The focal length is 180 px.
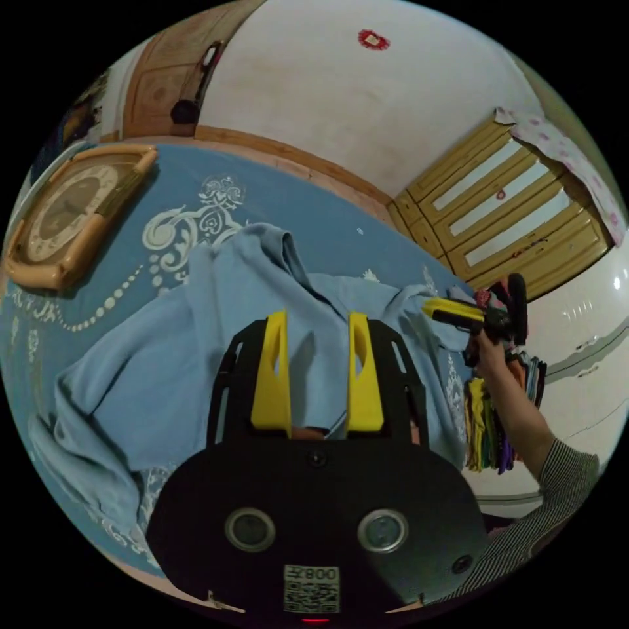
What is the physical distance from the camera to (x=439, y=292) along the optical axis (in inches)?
24.30

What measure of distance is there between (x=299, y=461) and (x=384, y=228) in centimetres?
63.0

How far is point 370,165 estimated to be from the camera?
1420 mm

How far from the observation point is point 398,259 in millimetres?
503

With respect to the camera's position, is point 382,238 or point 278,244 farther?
point 382,238

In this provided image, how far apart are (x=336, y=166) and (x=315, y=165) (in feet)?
0.68

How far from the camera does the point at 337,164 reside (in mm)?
1398

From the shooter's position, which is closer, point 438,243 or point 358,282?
point 358,282

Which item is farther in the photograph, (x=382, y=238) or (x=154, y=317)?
(x=382, y=238)

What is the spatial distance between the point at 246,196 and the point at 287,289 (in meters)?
0.22

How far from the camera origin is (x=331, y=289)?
1.067 ft

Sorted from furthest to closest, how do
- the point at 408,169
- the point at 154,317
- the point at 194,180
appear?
the point at 408,169 → the point at 194,180 → the point at 154,317

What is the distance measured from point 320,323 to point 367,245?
0.27 m

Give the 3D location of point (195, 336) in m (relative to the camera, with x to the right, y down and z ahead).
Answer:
(-0.146, 0.020, 0.196)

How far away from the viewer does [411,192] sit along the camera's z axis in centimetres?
160.9

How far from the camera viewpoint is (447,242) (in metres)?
1.35

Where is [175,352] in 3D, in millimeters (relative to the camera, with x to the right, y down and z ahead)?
(-167, 39, 180)

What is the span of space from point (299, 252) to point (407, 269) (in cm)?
37.3

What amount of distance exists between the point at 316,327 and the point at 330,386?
93mm

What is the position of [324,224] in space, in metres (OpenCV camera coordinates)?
(0.020, -0.213, 0.382)

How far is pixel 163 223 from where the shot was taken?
8.33 inches

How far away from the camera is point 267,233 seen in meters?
0.27

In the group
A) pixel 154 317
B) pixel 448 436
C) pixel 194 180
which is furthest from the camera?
pixel 448 436
